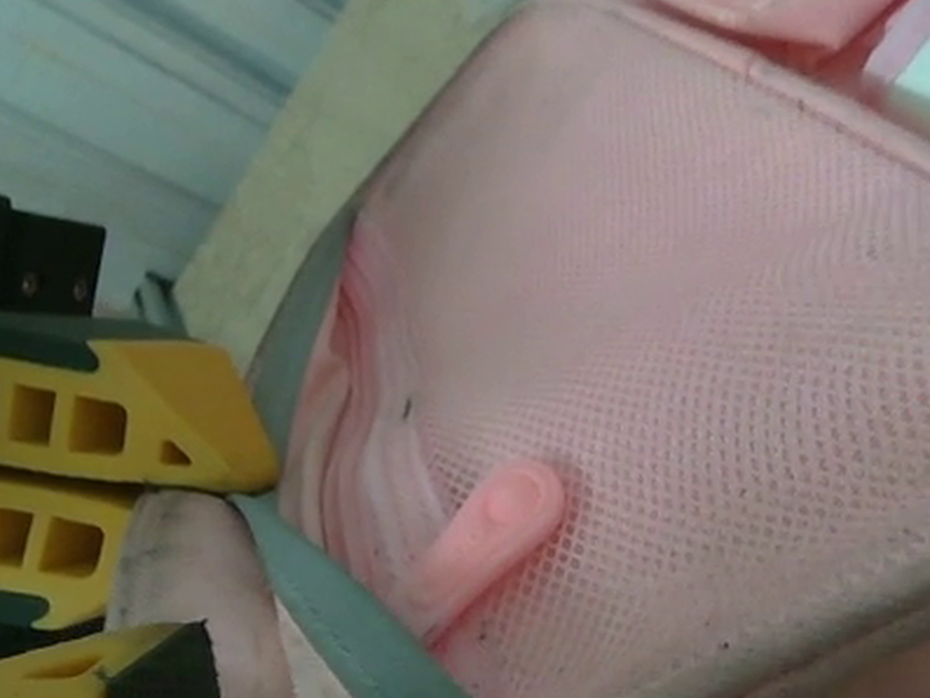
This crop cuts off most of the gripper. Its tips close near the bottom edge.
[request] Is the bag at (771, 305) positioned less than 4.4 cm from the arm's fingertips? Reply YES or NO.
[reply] NO
